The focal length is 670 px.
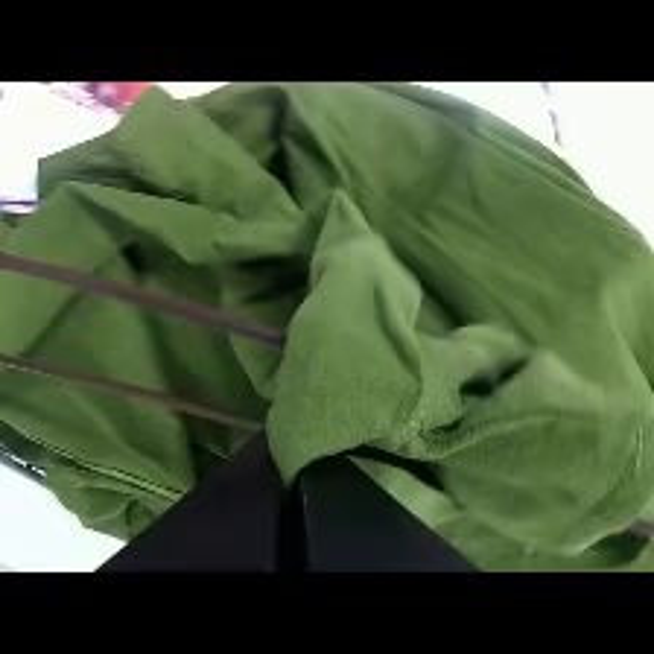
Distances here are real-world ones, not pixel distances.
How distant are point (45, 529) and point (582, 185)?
0.43m

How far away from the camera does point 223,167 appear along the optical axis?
16.30 inches

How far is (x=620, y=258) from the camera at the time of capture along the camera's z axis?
0.37 metres

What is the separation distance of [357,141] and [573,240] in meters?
0.15

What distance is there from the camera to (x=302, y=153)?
0.44 meters

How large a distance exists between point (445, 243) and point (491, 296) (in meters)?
0.05

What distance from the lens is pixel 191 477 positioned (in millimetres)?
394

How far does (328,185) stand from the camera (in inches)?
17.49

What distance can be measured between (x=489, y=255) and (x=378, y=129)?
11.7 centimetres

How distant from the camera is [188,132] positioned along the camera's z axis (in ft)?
1.36

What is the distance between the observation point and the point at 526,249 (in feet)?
1.27

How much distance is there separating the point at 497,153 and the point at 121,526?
0.35 metres

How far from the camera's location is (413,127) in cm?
44.0

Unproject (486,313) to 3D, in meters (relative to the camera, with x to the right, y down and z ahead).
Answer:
(0.115, -0.027, 0.381)

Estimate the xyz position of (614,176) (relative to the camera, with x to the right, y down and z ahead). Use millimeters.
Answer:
(223, -125, 454)

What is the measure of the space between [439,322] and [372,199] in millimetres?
100

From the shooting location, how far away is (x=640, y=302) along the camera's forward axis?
374mm

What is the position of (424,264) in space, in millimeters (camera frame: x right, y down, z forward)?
(87, -61, 416)
